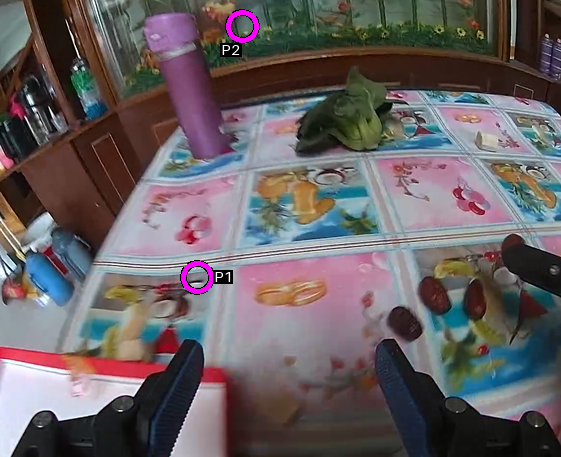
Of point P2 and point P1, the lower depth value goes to point P1.
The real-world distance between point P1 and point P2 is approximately 46.8 inches.
